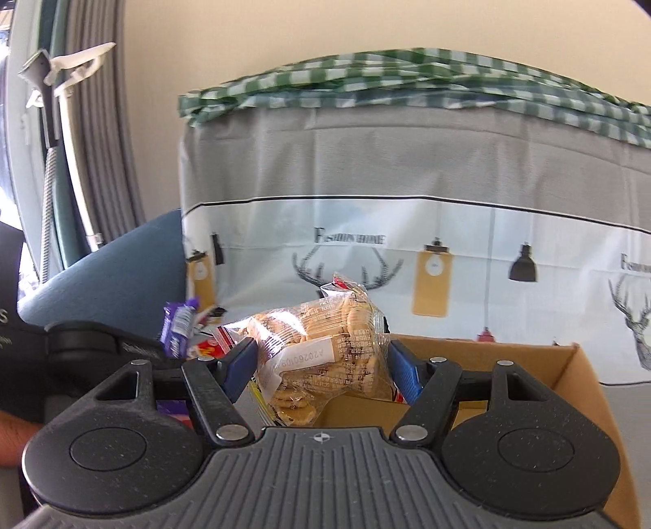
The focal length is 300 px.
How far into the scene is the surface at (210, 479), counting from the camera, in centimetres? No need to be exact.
4 cm
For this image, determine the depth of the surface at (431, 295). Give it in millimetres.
487 mm
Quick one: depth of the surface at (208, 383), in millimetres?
79 mm
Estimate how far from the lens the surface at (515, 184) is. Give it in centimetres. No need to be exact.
43 cm
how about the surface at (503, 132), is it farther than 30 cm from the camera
yes
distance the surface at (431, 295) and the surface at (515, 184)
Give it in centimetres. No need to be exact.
24 cm
